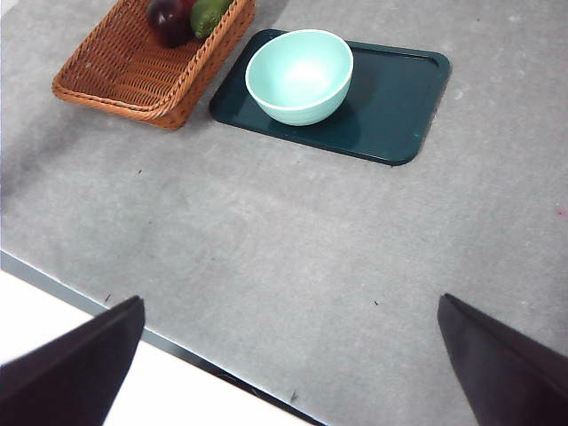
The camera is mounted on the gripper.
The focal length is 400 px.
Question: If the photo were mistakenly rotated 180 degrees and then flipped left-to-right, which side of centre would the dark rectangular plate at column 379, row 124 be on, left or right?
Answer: right

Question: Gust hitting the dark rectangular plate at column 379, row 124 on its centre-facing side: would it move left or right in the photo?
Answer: right

